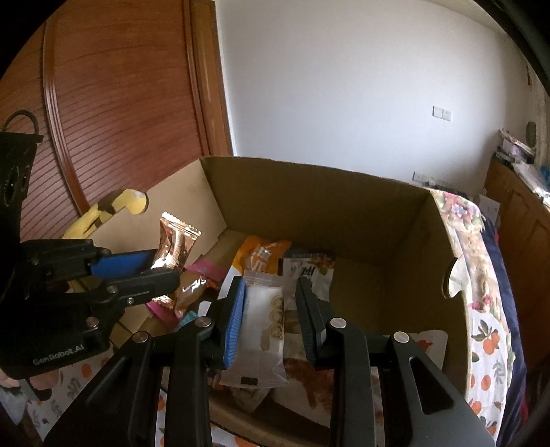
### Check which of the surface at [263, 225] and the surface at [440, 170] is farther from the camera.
the surface at [440, 170]

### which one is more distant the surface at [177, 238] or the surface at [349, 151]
the surface at [349, 151]

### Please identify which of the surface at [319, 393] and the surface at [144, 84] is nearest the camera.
the surface at [319, 393]

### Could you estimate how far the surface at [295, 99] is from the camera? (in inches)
61.7 inches

